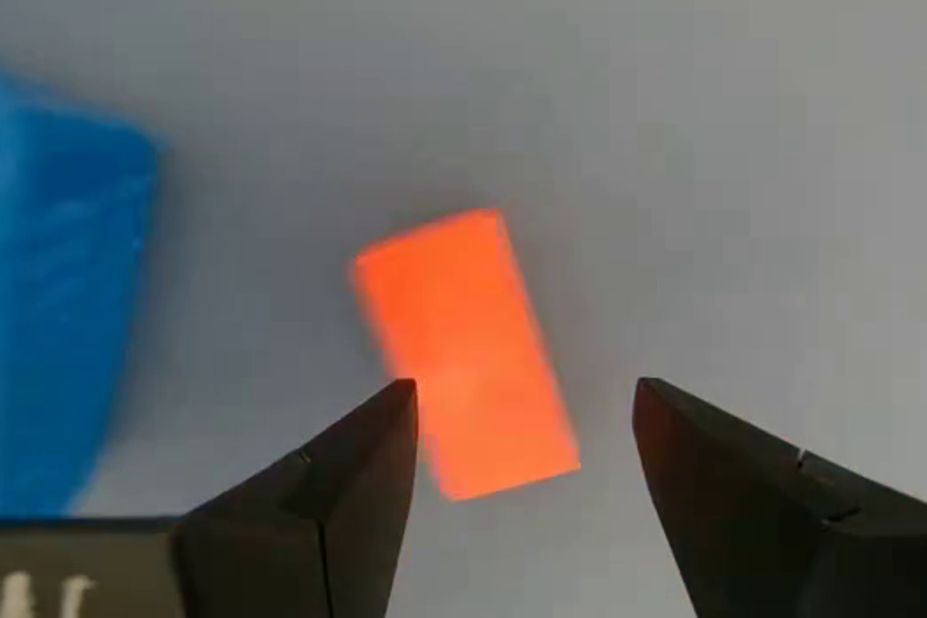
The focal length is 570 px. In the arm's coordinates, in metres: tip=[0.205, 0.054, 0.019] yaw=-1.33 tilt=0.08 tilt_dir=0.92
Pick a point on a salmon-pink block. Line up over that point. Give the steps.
Salmon-pink block: pixel (465, 354)
Going straight down, the gripper lands at: (522, 390)
Offset right in the picture: about -0.011 m
Offset up in the picture: about 0.008 m
Picture right, in the arm's axes = (cos(yaw), sin(yaw)) = (cos(-1.33), sin(-1.33)) = (0.238, -0.971)
Picture up, in the arm's axes = (-sin(yaw), cos(yaw)) = (0.971, 0.238)
Move = offset right * picture right + offset up * picture up = -0.011 * (0.238, -0.971) + 0.008 * (0.971, 0.238) = (0.005, 0.013) m
New position = tip + move = (0.205, 0.054) + (0.005, 0.013) = (0.210, 0.067) m
Length of the move = sqrt(0.005^2 + 0.013^2) = 0.014 m
Lined up already (within 0.02 m)? 0.014 < 0.02, so yes
